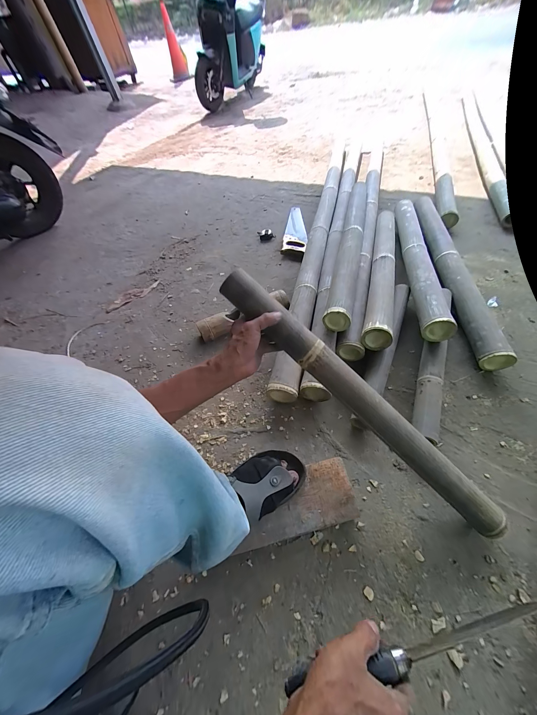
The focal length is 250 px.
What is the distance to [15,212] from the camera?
128.6 centimetres

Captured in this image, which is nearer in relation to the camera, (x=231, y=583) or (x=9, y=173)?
(x=231, y=583)

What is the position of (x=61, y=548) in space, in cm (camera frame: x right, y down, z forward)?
(-8.5, 7.8, 10.2)

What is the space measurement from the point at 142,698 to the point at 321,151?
3.083 m

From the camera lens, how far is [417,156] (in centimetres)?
192.5

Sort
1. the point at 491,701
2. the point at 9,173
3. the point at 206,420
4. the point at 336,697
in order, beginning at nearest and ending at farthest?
the point at 336,697
the point at 491,701
the point at 206,420
the point at 9,173

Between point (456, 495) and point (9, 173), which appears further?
point (9, 173)

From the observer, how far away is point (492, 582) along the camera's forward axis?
46.9cm

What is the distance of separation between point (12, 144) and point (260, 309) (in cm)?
178.6

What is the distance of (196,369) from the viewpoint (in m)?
0.401

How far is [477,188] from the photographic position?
4.984 ft

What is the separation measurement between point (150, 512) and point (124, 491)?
0.054m

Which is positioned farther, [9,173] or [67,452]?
[9,173]

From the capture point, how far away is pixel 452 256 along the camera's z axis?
3.138 feet

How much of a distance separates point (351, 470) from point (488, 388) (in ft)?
1.553

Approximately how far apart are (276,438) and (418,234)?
3.358 feet

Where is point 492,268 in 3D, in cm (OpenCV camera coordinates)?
(92.0, -36.5, 102.1)

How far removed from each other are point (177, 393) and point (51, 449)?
0.309 m

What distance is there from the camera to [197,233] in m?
1.406

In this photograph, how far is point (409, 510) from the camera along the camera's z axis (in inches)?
21.45

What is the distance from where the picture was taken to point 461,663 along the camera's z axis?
40.8 cm

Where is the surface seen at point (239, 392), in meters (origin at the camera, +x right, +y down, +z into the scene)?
(-0.088, 0.107, 0.755)

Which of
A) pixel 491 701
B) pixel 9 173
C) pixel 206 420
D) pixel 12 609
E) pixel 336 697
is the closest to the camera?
pixel 12 609
